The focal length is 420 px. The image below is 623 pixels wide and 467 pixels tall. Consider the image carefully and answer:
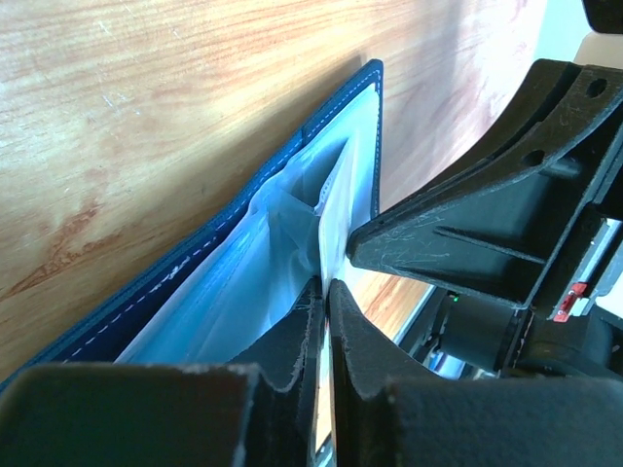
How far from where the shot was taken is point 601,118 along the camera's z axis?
14.5 centimetres

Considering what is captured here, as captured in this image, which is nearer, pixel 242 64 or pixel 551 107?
pixel 242 64

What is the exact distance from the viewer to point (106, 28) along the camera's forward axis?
0.272 ft

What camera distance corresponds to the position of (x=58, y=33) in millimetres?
77

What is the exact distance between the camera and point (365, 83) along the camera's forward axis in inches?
6.36

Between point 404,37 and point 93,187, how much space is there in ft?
0.502

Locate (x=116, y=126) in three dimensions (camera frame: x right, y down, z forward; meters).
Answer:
(-0.041, -0.023, 0.090)

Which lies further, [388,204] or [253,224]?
[388,204]

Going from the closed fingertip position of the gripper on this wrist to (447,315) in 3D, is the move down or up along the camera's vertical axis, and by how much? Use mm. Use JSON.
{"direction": "down", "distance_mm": 54}

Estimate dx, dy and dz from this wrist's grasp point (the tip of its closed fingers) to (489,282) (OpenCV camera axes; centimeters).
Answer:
(7.4, 0.3, 3.5)

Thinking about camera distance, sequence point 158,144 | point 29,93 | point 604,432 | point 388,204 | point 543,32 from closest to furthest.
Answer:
point 604,432 → point 29,93 → point 158,144 → point 388,204 → point 543,32

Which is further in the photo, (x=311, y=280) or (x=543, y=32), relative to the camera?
(x=543, y=32)

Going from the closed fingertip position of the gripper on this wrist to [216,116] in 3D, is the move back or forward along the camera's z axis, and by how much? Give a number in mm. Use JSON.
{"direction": "back", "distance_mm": 37}

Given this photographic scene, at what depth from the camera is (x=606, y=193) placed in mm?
166

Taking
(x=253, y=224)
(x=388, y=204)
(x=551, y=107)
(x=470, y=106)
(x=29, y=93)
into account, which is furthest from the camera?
(x=470, y=106)

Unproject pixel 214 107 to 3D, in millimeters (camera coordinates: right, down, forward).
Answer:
(-25, -33, 111)

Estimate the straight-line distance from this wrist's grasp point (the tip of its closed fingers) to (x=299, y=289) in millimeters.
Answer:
11

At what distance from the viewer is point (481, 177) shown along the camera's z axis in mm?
165

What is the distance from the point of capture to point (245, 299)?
0.138m

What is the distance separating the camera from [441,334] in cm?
36.8

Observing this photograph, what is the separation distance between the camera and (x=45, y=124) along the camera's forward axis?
0.259 ft

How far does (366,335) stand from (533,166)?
0.346ft

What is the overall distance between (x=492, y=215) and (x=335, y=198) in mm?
66

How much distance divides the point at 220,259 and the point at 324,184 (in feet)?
0.172

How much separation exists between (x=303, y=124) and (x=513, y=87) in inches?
13.89

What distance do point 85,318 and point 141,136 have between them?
4.3cm

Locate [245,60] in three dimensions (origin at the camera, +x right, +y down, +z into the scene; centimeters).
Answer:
(-1.8, -4.7, 11.5)
